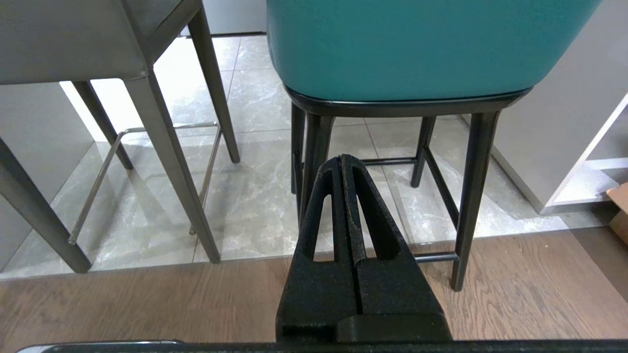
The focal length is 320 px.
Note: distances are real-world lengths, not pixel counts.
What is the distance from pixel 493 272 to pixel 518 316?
0.11 metres

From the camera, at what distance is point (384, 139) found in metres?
1.25

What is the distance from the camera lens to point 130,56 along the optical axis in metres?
0.48

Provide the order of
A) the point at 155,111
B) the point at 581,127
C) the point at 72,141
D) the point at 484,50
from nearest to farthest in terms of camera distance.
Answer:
the point at 484,50, the point at 155,111, the point at 581,127, the point at 72,141

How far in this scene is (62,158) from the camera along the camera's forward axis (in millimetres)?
1101

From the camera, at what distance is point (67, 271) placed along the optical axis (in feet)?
2.76

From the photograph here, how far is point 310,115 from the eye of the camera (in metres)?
0.48

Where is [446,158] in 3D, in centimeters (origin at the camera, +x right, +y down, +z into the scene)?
(48.4, -7.2, 115.6)

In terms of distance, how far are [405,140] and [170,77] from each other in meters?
1.26

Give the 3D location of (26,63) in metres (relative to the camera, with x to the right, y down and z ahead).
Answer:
(-0.427, -0.171, 0.468)

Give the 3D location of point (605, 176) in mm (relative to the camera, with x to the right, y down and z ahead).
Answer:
(825, -3, 884)

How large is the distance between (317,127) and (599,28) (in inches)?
26.06

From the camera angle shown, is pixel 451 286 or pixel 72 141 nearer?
pixel 451 286

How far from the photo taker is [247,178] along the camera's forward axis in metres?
1.10

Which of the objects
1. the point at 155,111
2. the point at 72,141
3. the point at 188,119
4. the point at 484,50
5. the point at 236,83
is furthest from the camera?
the point at 236,83

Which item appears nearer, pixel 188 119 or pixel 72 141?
pixel 72 141

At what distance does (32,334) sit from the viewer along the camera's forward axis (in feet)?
2.39

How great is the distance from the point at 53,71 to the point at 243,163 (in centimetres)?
69.7

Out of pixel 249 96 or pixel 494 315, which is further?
pixel 249 96

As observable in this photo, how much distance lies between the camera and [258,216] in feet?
3.19

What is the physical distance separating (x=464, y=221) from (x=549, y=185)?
1.220ft

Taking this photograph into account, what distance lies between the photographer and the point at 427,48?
1.106 feet

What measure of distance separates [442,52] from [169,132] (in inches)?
18.76
